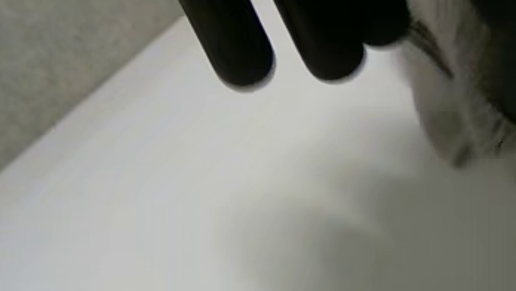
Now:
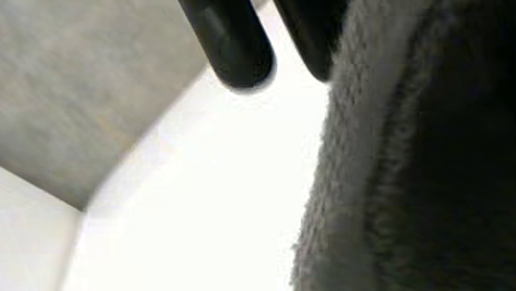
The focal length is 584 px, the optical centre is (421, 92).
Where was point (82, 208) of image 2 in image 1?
out of view
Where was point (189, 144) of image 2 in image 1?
out of view
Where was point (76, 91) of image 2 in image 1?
out of view
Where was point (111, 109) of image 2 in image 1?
out of view
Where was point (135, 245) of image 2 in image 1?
out of view
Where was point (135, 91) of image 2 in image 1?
out of view
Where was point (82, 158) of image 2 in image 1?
out of view
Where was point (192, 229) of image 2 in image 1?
out of view
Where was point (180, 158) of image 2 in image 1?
out of view
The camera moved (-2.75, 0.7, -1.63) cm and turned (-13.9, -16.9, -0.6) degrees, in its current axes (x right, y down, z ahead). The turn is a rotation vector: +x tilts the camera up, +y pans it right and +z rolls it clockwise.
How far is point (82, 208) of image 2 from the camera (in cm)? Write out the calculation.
Same point in image 1: out of view, so can't triangulate
Estimated depth ≈ 63.6 cm
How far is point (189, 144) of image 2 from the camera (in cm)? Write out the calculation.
Same point in image 1: out of view, so can't triangulate
Estimated depth ≈ 51.4 cm
